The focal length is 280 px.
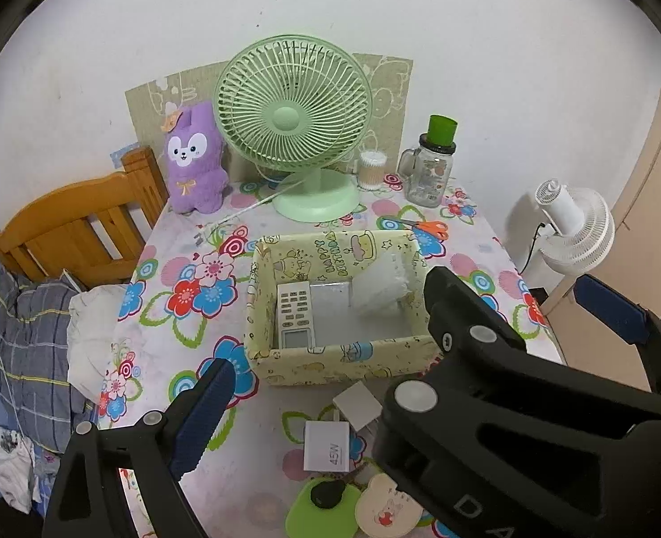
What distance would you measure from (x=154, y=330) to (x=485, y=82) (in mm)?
819

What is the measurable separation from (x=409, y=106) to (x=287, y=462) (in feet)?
2.173

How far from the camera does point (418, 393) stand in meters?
0.043

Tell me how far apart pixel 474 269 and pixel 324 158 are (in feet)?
1.015

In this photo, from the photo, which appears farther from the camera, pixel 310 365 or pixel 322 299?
pixel 322 299

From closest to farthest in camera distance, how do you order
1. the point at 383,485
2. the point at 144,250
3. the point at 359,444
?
the point at 383,485, the point at 359,444, the point at 144,250

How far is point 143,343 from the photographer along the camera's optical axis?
1.081 ft

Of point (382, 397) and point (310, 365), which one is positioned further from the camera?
point (382, 397)

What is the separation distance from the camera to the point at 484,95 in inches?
18.69

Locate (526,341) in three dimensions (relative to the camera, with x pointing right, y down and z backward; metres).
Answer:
(0.305, 0.108, -0.337)

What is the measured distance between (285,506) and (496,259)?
0.513 metres

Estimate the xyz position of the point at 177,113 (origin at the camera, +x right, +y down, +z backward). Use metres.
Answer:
(-0.308, -0.319, -0.426)

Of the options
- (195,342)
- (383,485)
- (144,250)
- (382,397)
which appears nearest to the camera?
(383,485)

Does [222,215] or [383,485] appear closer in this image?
[383,485]

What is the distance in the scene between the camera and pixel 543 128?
0.524m

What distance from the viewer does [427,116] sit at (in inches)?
20.71

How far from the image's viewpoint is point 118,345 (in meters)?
0.322

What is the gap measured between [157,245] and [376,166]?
1.527 ft

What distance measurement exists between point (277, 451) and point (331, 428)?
0.071 meters

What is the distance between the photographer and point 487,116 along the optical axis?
1.702ft

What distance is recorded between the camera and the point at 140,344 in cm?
32.7

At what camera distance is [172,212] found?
53.2 cm

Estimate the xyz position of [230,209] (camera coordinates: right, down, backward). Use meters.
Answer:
(-0.205, -0.124, -0.528)
